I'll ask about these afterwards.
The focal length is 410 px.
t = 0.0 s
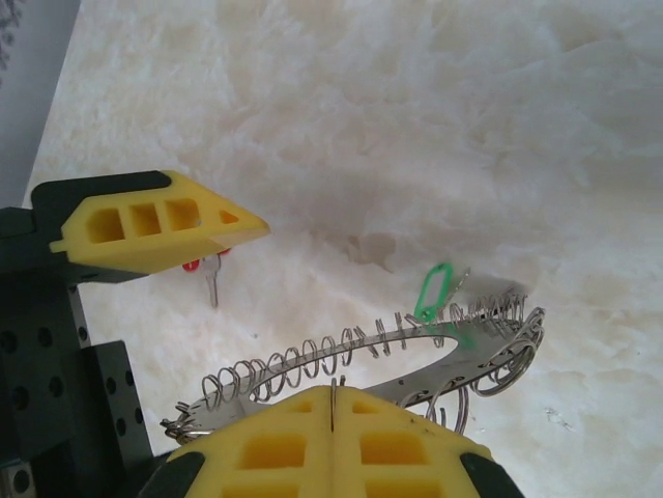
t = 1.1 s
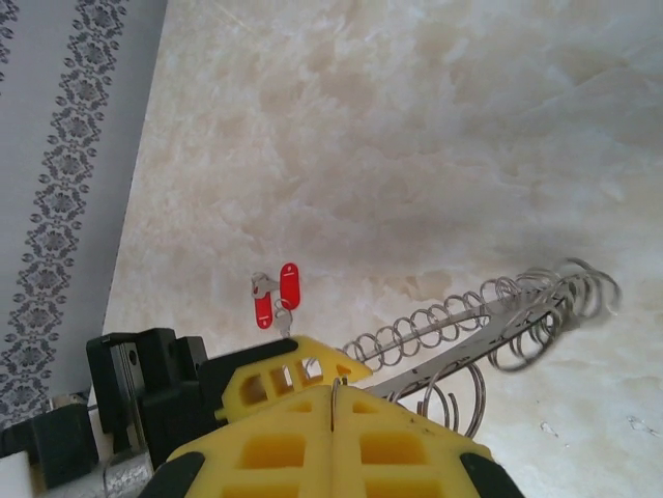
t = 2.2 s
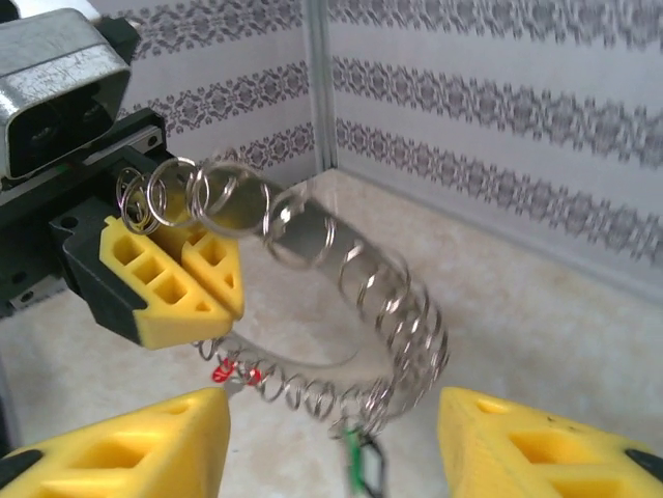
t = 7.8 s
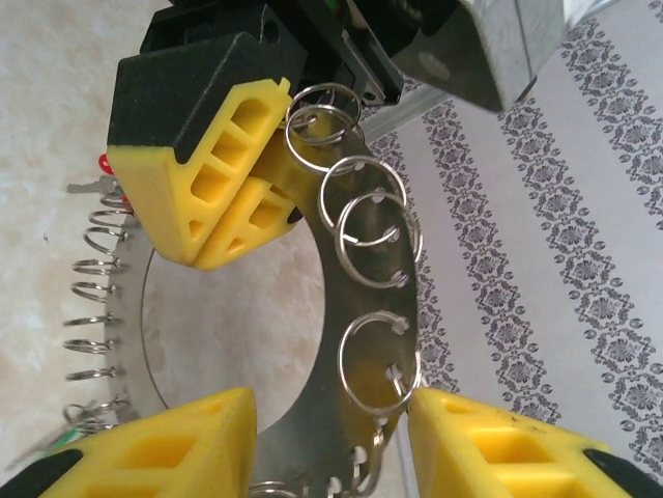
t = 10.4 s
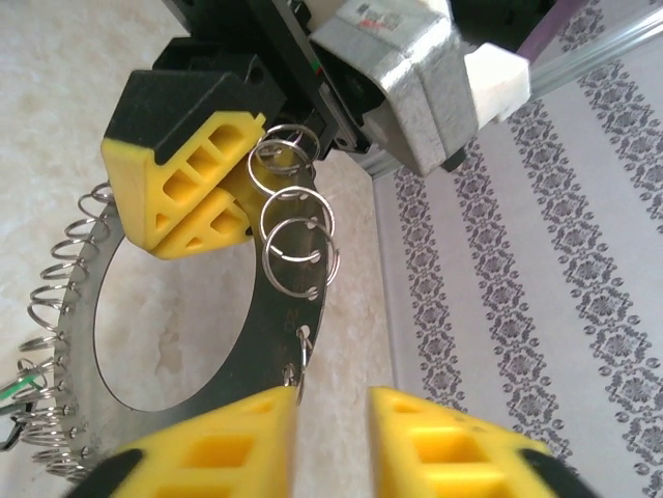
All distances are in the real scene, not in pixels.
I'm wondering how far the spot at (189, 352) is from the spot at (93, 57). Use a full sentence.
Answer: The Euclidean distance from the spot at (93, 57) to the spot at (189, 352) measures 32.8 cm.
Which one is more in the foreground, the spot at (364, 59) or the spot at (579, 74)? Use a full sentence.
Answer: Weighing the spot at (364, 59) against the spot at (579, 74) for camera distance, the nearer is the spot at (364, 59).
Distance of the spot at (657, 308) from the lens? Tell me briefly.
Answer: The depth of the spot at (657, 308) is 55.5 cm.
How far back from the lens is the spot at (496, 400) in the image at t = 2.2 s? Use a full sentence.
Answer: The distance between the lens and the spot at (496, 400) in the image at t = 2.2 s is 8.1 cm.
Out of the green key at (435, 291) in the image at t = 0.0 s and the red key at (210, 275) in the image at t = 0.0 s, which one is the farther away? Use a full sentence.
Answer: Comparing the red key at (210, 275) in the image at t = 0.0 s and the green key at (435, 291) in the image at t = 0.0 s, the more distant object is the red key.
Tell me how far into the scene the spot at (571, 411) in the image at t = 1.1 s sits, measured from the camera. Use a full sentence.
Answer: From the lens, the spot at (571, 411) in the image at t = 1.1 s is about 26.8 cm away.
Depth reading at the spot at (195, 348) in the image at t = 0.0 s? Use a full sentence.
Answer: The scene depth at the spot at (195, 348) in the image at t = 0.0 s is 38.1 cm.
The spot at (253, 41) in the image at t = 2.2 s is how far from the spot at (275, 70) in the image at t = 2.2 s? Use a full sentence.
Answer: Going straight from the spot at (275, 70) in the image at t = 2.2 s to the spot at (253, 41) in the image at t = 2.2 s covers 7.7 cm.
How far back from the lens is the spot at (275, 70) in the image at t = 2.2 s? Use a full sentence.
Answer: Seen from the camera, the spot at (275, 70) in the image at t = 2.2 s lies at a depth of 83.7 cm.
